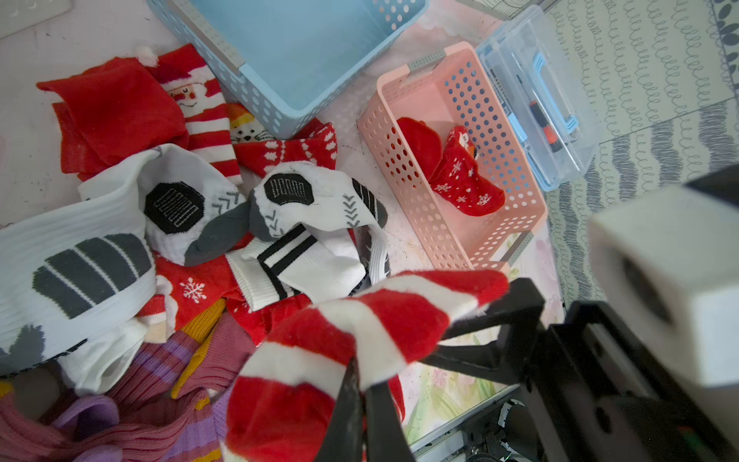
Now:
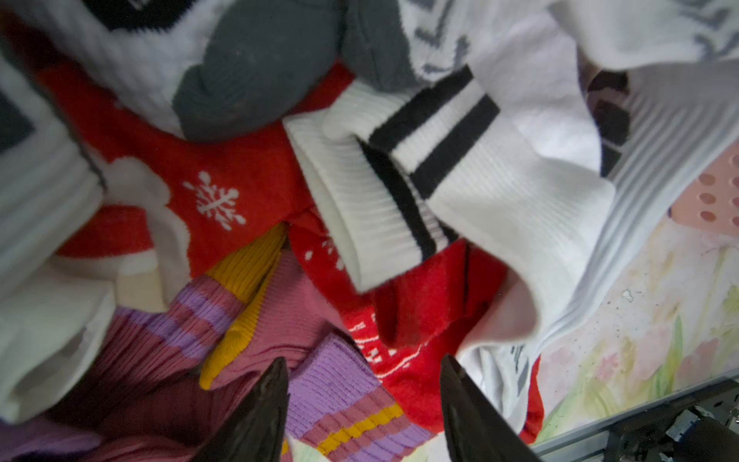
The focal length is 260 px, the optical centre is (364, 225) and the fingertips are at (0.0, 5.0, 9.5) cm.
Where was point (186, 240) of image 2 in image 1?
[175, 310]
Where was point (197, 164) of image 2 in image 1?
[188, 275]
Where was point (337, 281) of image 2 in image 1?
[248, 318]
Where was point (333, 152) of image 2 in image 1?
[245, 264]
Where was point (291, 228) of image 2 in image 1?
[228, 300]
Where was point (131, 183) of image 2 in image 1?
[160, 285]
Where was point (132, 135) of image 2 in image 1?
[163, 267]
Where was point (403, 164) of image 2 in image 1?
[268, 265]
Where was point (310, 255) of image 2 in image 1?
[236, 309]
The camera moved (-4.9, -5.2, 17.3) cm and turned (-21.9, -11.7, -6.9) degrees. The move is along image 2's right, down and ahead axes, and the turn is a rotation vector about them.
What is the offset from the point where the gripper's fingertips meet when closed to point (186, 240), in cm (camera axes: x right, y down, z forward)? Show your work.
Match in image 1: (175, 310)
Lens distortion: small
Without the rotation = (175, 310) rotated by (21.9, 11.7, 6.9) degrees = (249, 187)
Shift in x = 249 − 186 = 63 px
Pixels from centre = 249 − 364 = -115 px
Depth = (focal length × move right − pixels from centre × move ahead) / shift = (260 × (-4.9) − (-115) × 17.3) / 63 = (-1274 − (-1989.5)) / 63 = 715.5 / 63 = 11.4 cm
Right of the camera = (x − centre x) × depth / focal length = (186 − 364) × 11.4 / 260 = -7.8 cm
Down from the camera = (y − centre y) × depth / focal length = (240 − 225) × 11.4 / 260 = 0.7 cm
From the fingertips = (right, down, depth) − fingertips = (-7.8, 0.7, 11.4) − (0.0, 5.0, 9.5) = (-7.8, -4.3, 1.9) cm
Between the fingers? no
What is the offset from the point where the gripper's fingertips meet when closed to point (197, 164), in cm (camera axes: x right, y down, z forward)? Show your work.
Match in image 1: (188, 275)
Lens distortion: small
Without the rotation = (188, 275) rotated by (21.9, 11.7, 6.9) degrees = (257, 158)
Shift in x = 257 − 197 = 60 px
Pixels from centre = 257 − 364 = -107 px
Depth = (focal length × move right − pixels from centre × move ahead) / shift = (260 × (-4.9) − (-107) × 17.3) / 60 = (-1274 − (-1851.1)) / 60 = 577.1 / 60 = 9.6 cm
Right of the camera ≈ -6.2 cm
Down from the camera ≈ -2.1 cm
From the fingertips = (right, down, depth) − fingertips = (-6.2, -2.1, 9.6) − (0.0, 5.0, 9.5) = (-6.2, -7.1, 0.1) cm
Between the fingers? no
